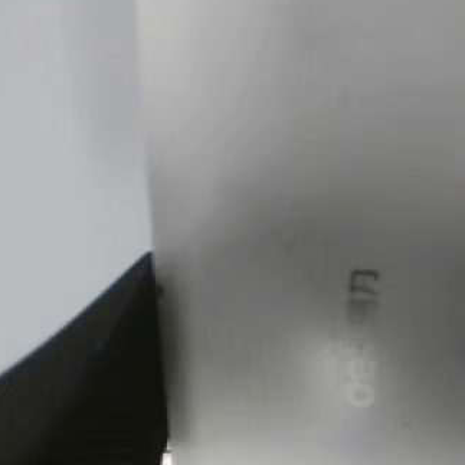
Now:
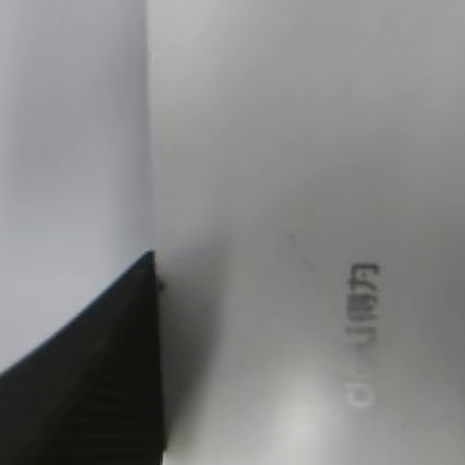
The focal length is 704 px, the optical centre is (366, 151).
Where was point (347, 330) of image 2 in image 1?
moved
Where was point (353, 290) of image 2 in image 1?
moved
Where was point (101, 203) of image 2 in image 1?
out of view
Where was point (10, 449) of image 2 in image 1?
on the gripper
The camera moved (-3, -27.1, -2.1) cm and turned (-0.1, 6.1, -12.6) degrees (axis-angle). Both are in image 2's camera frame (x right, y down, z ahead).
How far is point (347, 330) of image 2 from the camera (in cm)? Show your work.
Same point in image 1: it moved, so can't triangulate
Depth by eye ~ 10.9 cm
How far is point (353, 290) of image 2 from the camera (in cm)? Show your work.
Same point in image 1: it moved, so can't triangulate
Depth by eye ~ 10.8 cm
